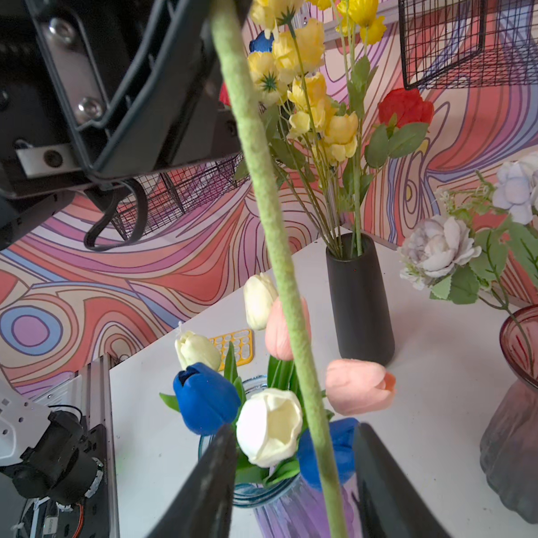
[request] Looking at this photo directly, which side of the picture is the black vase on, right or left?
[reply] right
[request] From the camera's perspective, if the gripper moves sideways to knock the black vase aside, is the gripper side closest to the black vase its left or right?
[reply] right
